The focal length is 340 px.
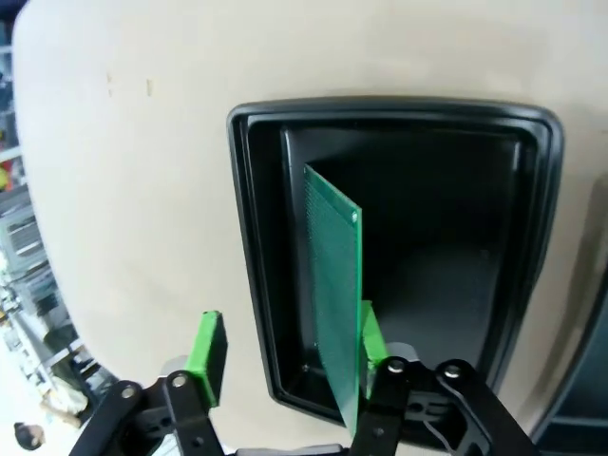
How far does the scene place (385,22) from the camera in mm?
127

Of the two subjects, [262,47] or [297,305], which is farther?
[297,305]

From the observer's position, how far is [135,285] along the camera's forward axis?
312mm

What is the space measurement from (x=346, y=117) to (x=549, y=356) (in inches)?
6.36

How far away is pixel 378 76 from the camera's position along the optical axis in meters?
0.14

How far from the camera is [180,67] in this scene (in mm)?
188

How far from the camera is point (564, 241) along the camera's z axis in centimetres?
12.4

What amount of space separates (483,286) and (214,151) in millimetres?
168

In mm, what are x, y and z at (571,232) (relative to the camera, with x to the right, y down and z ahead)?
(119, -2, 121)

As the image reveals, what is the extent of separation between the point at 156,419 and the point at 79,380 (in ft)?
9.12

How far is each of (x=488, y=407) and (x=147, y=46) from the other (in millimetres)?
267

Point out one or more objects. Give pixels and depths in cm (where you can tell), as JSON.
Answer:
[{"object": "BCB", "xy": [333, 266]}, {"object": "tray", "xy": [269, 237], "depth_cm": 17.5}]

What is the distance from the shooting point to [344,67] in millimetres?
145

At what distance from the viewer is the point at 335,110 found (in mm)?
125

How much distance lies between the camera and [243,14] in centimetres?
15.6

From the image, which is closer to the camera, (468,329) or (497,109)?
(497,109)

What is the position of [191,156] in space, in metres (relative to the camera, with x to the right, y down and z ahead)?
(-0.074, -0.052, 0.211)
